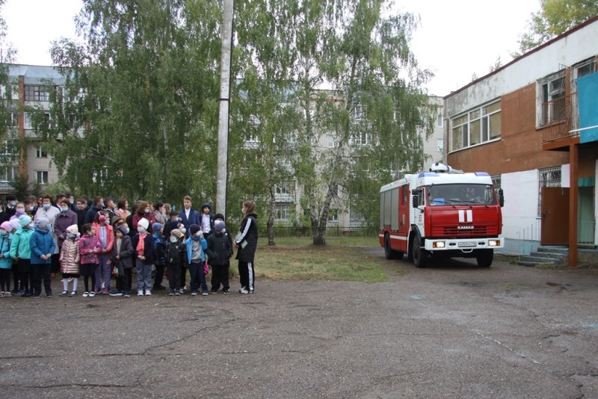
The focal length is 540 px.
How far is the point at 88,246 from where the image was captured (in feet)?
32.2

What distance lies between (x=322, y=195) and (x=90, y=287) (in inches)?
755

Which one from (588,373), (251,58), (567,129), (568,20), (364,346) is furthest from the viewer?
(568,20)

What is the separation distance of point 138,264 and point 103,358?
4600mm

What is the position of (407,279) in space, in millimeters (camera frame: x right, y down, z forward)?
(2738, 2004, 13547)

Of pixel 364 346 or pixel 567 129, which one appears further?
pixel 567 129

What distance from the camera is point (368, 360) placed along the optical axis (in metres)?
5.62

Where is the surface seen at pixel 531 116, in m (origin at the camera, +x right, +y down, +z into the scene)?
(8.60, -3.08, 19.88)

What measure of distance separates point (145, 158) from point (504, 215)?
15996 mm

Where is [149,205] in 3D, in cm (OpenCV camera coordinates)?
(-328, 12, 1184)

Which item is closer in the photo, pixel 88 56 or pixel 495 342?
pixel 495 342

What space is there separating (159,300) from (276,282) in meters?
3.62

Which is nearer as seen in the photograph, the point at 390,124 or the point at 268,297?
the point at 268,297

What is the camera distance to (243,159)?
26.5m

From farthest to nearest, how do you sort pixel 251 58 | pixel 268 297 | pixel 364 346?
pixel 251 58
pixel 268 297
pixel 364 346

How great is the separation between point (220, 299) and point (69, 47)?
22393 mm

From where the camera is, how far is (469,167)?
2486cm

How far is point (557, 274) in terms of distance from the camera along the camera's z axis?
47.3 ft

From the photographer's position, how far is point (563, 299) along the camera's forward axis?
32.7ft

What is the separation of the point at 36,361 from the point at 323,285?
24.2ft

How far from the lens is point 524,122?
66.5 ft

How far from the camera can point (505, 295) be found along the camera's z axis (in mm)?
10578

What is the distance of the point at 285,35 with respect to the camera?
89.9 ft
